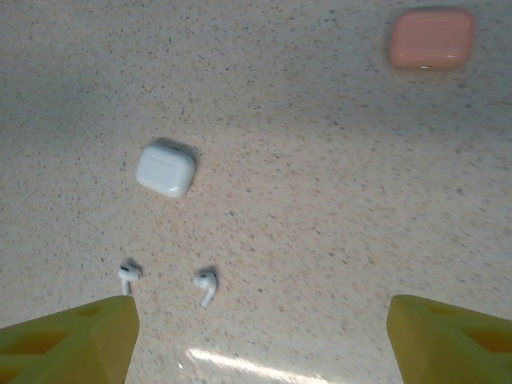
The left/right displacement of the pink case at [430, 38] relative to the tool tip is 13.1 centimeters to the right.
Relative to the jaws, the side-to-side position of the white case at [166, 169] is 8.9 centimeters to the left.
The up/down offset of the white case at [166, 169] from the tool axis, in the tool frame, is 3.7 centimeters down.
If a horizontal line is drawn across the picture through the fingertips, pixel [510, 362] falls below it.
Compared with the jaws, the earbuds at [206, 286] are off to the left.
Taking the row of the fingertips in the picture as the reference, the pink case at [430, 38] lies above it.
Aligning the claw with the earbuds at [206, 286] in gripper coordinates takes 4.7 centimeters to the left and 12.5 centimeters down.
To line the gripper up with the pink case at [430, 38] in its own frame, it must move 7.5 centimeters up.
